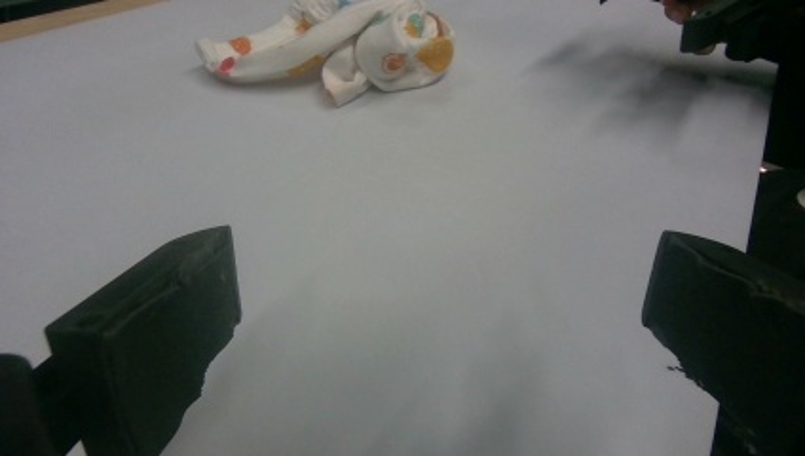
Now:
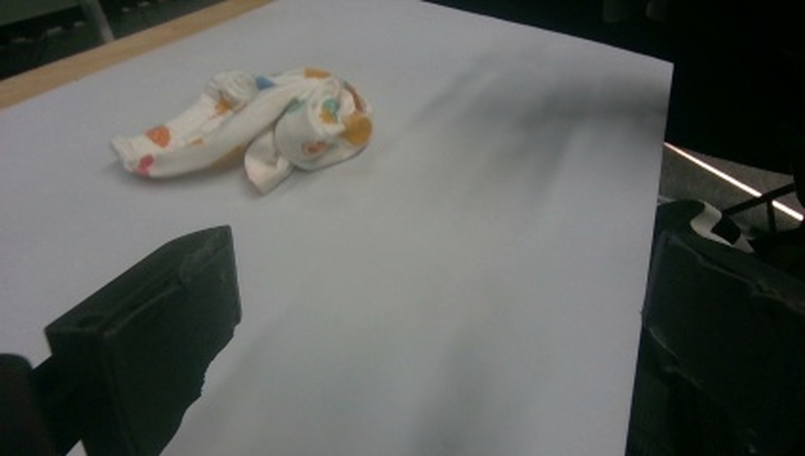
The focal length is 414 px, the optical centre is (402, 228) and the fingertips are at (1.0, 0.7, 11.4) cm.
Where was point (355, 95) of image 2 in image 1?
[439, 22]
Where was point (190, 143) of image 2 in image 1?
[271, 49]
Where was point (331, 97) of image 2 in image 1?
[417, 13]
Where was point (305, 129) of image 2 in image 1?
[389, 40]
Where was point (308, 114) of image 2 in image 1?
[393, 26]
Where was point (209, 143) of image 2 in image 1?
[289, 48]
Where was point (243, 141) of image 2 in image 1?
[323, 51]
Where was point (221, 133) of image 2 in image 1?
[301, 41]
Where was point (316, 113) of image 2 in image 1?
[401, 25]
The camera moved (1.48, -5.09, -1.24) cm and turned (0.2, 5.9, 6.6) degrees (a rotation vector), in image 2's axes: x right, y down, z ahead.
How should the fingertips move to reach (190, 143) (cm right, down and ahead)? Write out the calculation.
Same point in image 1: (271, 49)
Lens distortion: small
Without the rotation = (271, 49) rotated by (-0.2, -5.9, -6.6) degrees = (202, 63)
Disparity in y = 63 - 143 = -80 px
Pixels from centre = 63 - 228 = -165 px
Depth = (focal length * move down - pixels from centre * move ahead) / disparity = (414 * (-5.09) - (-165) * (-1.24)) / (-80) = (-2107.26 - 204.6) / (-80) = -2311.86 / (-80) = 28.9 cm
Right of the camera ≈ -14.9 cm
Down from the camera ≈ -6.0 cm
Offset = (right, down, depth) - fingertips = (-14.9, -6.0, 28.9) - (1.0, 0.7, 11.4) = (-15.9, -6.7, 17.5) cm
Would the fingertips close on that exact spot? no
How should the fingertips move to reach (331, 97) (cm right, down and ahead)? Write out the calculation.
Same point in image 1: (417, 13)
Lens distortion: small
Without the rotation = (417, 13) rotated by (-0.2, -5.9, -6.6) degrees = (350, 16)
Disparity in y = 16 - 97 = -81 px
Pixels from centre = 16 - 228 = -212 px
Depth = (focal length * move down - pixels from centre * move ahead) / disparity = (414 * (-5.09) - (-212) * (-1.24)) / (-81) = (-2107.26 - 262.88) / (-81) = -2370.14 / (-81) = 29.3 cm
Right of the camera = (x - centre x) * depth / focal length = (331 - 402) * 29.3 / 414 = -5.0 cm
Down from the camera = (y - centre y) * depth / focal length = (97 - 228) * 29.3 / 414 = -9.3 cm
Offset = (right, down, depth) - fingertips = (-5.0, -9.3, 29.3) - (1.0, 0.7, 11.4) = (-6.0, -10.0, 17.9) cm
Would the fingertips close on that exact spot? no
